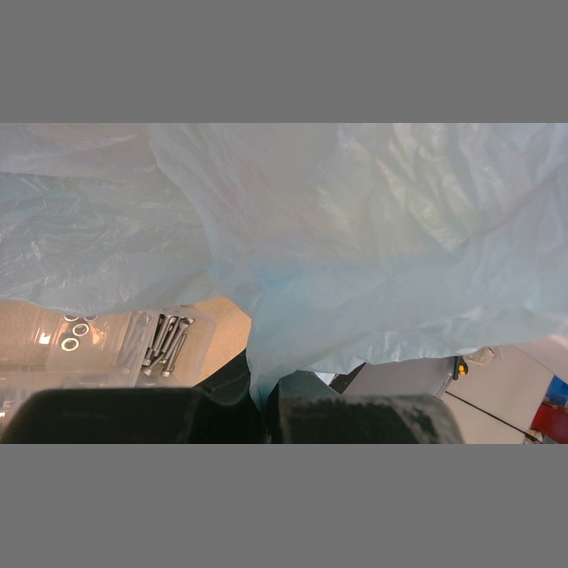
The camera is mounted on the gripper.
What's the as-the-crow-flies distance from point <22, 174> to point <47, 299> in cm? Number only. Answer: 6.9
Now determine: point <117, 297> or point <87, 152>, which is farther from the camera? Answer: point <117, 297>
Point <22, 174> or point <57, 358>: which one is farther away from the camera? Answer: point <57, 358>
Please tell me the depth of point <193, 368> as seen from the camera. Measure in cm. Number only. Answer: 26.0
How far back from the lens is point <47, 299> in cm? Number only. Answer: 16.9
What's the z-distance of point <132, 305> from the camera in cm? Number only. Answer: 19.2
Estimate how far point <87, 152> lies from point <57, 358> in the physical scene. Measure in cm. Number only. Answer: 13.2
